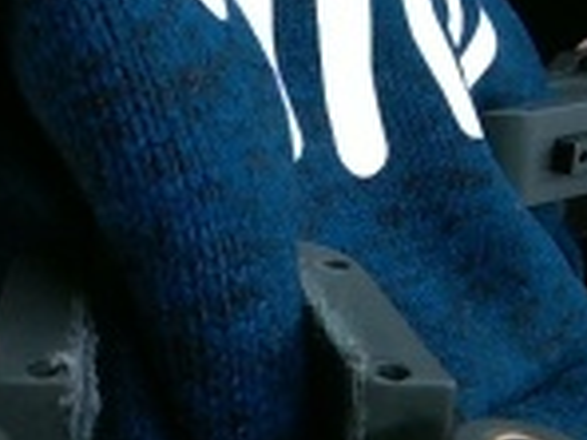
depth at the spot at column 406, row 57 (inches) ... 7.4
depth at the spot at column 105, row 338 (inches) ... 3.6
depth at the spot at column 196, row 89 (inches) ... 3.4
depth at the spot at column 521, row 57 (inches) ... 9.8
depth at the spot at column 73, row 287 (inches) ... 3.6
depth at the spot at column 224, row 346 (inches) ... 3.4
